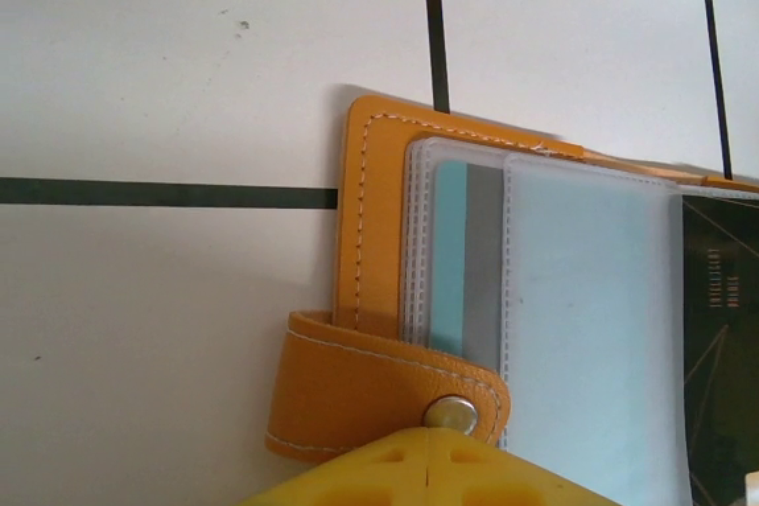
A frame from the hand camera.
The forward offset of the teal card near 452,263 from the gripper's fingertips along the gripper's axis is 2 centimeters.
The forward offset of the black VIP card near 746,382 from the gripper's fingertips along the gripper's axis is 3 centimeters.
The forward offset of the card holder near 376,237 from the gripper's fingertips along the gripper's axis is 2 centimeters.
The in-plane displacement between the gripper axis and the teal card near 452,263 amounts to 0 centimeters right and 3 centimeters up.
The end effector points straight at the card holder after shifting 1 centimeter left and 3 centimeters up.
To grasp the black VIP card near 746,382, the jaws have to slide right.
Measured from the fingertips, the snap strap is 2 centimeters away.
